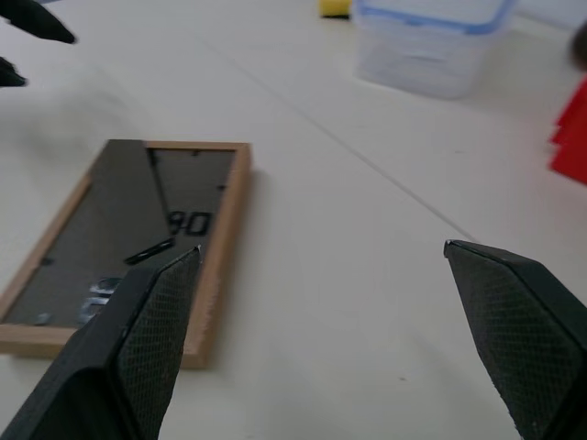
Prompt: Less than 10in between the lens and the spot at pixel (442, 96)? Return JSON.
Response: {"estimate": false}

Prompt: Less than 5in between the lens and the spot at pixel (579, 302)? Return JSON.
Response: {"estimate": true}

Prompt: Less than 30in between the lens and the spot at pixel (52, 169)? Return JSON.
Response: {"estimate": true}

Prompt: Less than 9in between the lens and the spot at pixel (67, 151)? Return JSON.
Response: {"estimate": false}

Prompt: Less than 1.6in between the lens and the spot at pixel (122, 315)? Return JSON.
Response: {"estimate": false}

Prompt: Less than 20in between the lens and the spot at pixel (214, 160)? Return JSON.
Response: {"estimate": true}

